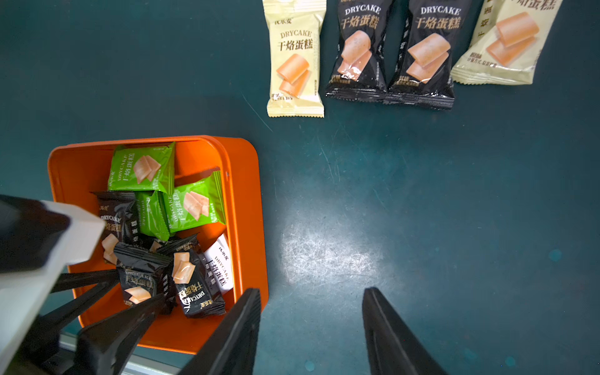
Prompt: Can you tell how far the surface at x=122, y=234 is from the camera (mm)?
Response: Maybe 222mm.

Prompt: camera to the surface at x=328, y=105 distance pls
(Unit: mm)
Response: I'd estimate 201mm.

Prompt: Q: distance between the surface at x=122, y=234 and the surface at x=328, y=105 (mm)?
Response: Straight line: 247mm.

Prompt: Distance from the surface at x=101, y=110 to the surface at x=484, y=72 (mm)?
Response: Straight line: 395mm.

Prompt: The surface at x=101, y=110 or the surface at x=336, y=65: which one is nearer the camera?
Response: The surface at x=336, y=65, it seems.

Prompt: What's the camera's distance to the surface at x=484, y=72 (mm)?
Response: 164mm or so.

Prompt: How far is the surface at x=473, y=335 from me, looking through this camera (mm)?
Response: The camera is 202mm from the surface at x=473, y=335.

